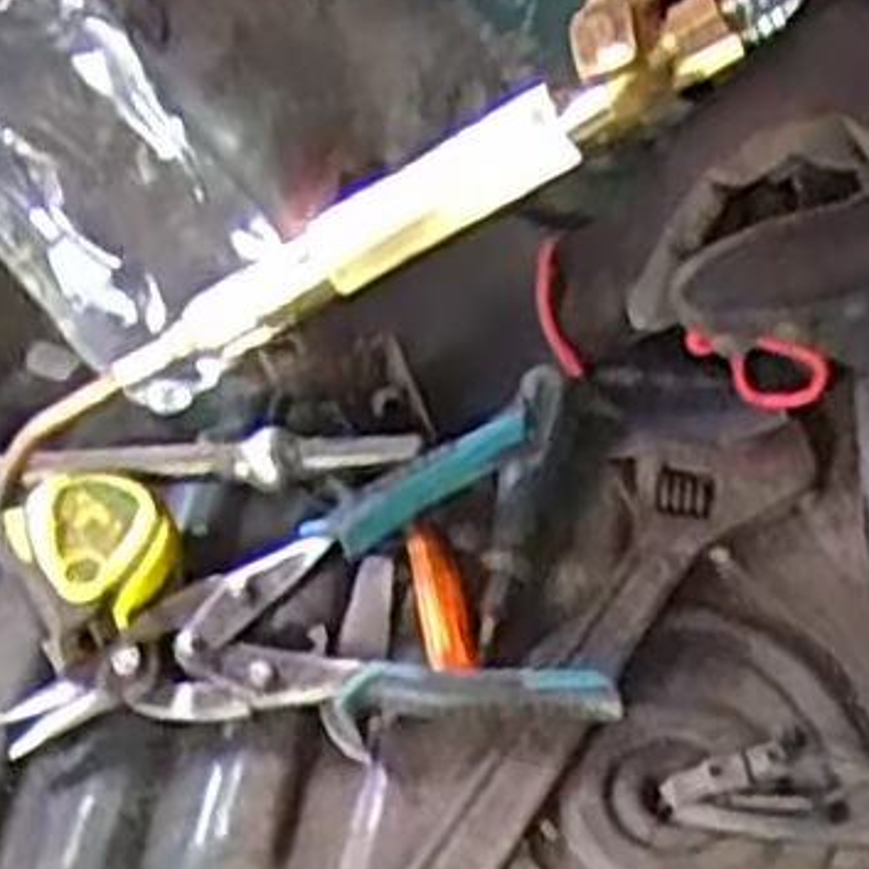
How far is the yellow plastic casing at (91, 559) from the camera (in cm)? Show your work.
Endpoints: (41, 478), (155, 601)
Physical size ≈ 6.6 cm
Size in pixels = √((155 − 41)² + (601 − 478)²) = 168 px
Focal length ≈ 1670 px
Distance = focal length × physical size ÷ size in pixels = 1670 × 6.6 ÷ 168 = 65.6 cm
